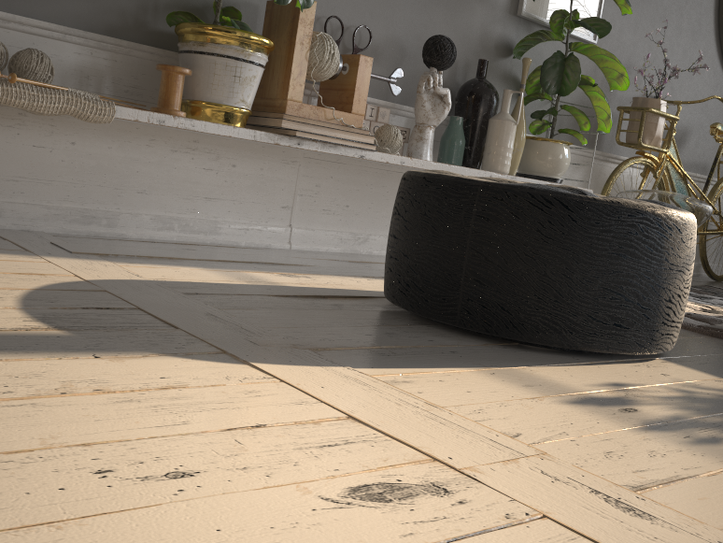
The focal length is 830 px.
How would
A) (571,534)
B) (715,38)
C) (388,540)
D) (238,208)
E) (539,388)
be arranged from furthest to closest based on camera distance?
1. (715,38)
2. (238,208)
3. (539,388)
4. (571,534)
5. (388,540)

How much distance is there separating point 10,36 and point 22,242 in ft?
1.97

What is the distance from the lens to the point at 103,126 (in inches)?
98.1

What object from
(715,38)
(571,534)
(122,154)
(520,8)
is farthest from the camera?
(715,38)

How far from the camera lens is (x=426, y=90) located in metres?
3.06

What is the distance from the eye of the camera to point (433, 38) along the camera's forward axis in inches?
120

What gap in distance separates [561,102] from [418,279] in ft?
7.39

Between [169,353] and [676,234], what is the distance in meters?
1.11

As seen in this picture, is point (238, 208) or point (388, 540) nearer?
point (388, 540)

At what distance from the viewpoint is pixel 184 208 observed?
2720 mm

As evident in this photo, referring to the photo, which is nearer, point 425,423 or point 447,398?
point 425,423

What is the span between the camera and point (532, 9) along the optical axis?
11.8 feet

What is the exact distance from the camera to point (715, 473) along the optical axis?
108 centimetres

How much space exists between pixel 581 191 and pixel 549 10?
2.09 metres

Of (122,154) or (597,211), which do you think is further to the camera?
(122,154)

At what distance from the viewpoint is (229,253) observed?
2563 mm

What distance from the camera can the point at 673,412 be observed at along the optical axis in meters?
1.37

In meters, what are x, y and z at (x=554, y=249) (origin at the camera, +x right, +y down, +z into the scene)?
(0.39, -0.05, 1.68)

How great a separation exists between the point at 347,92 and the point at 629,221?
1.34 metres

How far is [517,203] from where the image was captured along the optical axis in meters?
1.70

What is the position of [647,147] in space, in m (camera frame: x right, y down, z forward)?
(1.38, -0.60, 3.95)

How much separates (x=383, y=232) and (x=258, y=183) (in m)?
0.63

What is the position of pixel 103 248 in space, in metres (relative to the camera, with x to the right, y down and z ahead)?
(-0.70, -0.06, 2.24)
